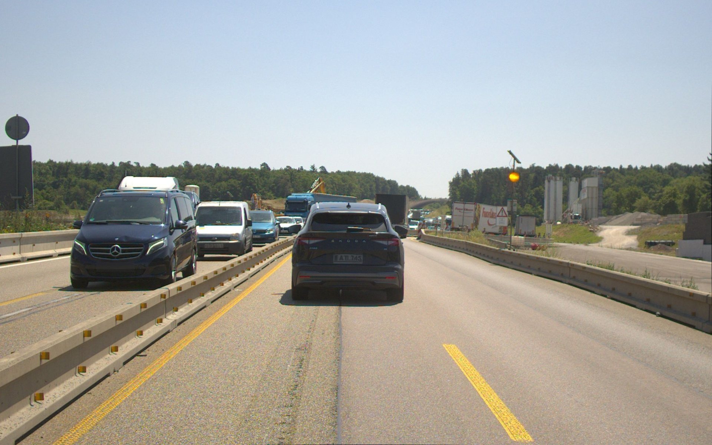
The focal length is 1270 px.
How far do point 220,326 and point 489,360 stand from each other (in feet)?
14.9

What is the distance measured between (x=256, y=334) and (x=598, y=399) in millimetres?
5674

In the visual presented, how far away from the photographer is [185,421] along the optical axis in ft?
29.7

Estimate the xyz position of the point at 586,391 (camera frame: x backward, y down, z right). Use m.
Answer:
(-10.89, 1.48, 2.00)

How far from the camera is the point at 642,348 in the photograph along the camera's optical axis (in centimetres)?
1464

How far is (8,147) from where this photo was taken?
39793mm

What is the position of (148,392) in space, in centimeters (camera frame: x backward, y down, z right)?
(-1041, 142, -168)

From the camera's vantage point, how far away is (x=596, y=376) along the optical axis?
471 inches

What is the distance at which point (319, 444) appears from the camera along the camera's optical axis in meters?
8.13

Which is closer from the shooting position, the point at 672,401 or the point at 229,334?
the point at 672,401

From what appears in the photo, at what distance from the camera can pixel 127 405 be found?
31.5ft

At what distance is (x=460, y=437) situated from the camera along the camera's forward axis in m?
8.49

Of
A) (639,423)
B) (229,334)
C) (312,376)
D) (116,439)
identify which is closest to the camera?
(116,439)

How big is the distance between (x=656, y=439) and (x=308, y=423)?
2384 mm

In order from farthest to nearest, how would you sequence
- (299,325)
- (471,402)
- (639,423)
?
(299,325) > (471,402) > (639,423)

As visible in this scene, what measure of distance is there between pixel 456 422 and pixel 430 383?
2.12 metres

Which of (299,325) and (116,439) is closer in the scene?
(116,439)

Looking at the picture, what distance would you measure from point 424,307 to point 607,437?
435 inches

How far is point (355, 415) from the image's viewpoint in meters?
9.33

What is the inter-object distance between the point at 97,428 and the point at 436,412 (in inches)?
98.8

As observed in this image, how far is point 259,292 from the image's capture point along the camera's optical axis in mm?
22783

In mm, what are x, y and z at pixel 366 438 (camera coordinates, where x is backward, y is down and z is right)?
(-8451, 1454, 88)
